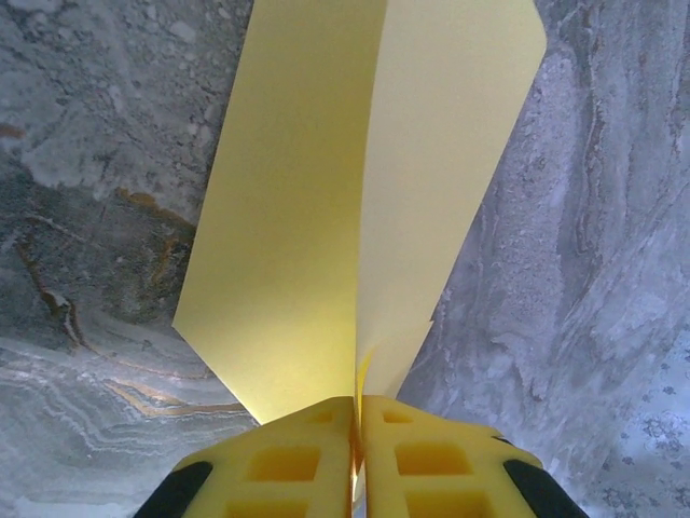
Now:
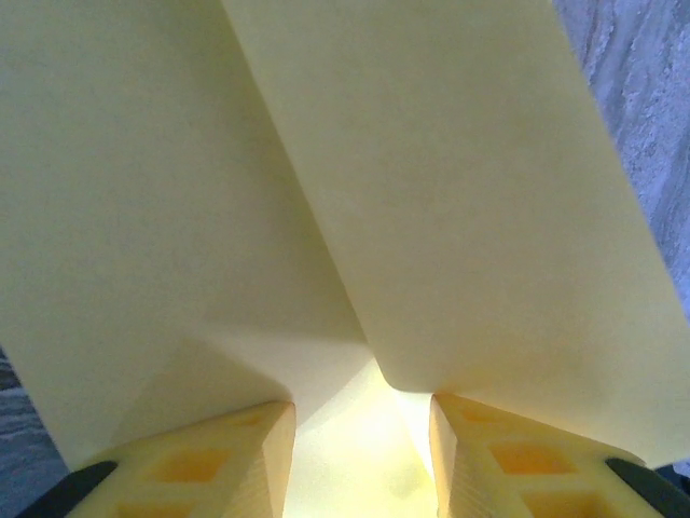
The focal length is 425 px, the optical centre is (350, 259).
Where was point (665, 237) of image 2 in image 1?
[582, 247]
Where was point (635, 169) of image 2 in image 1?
[526, 181]
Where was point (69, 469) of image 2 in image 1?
on the gripper
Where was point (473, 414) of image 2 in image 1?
on the gripper
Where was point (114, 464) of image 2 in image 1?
on the gripper
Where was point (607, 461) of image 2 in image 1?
on the gripper
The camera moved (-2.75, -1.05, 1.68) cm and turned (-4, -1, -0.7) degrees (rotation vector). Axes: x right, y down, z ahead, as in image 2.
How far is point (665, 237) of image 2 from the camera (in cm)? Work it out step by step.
Match in image 1: (582, 247)
Lens distortion: small
Corrected for the turn = (582, 247) rotated by (4, 1, 0.7) degrees = (593, 220)
Shift in x = 593 − 665 = -72 px
Pixels from centre = 593 − 350 = 243 px
Depth = (focal length × move right − pixels from centre × move ahead) ÷ shift = (425 × (-2.75) − 243 × 1.68) ÷ (-72) = (-1168.75 − 408.24) ÷ (-72) = -1576.99 ÷ (-72) = 21.9 cm
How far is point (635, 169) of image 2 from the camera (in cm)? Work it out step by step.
Match in image 1: (526, 181)
Lens distortion: small
Corrected for the turn = (526, 181) rotated by (4, 1, 0.7) degrees = (539, 151)
Shift in x = 539 − 635 = -96 px
Pixels from centre = 539 − 350 = 189 px
Depth = (focal length × move right − pixels from centre × move ahead) ÷ shift = (425 × (-2.75) − 189 × 1.68) ÷ (-96) = (-1168.75 − 317.52) ÷ (-96) = -1486.27 ÷ (-96) = 15.5 cm
